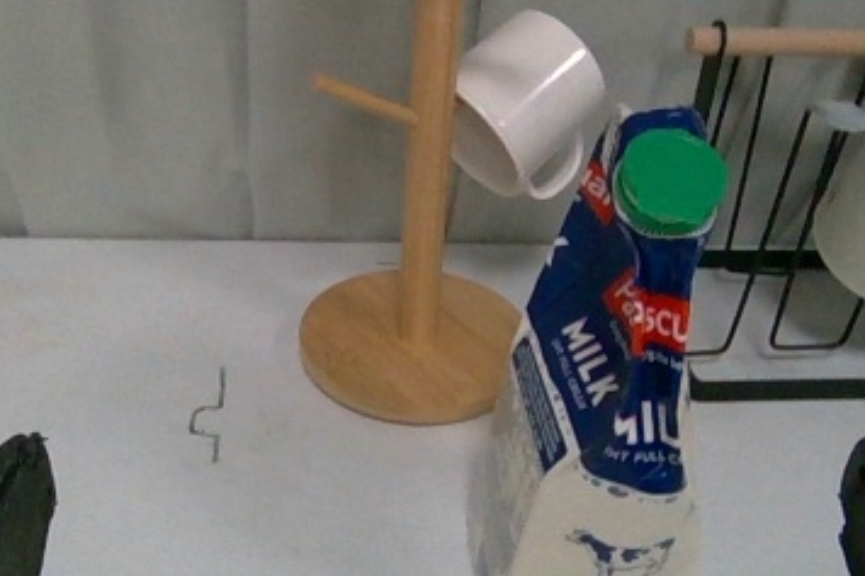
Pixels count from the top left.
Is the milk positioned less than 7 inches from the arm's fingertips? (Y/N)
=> N.
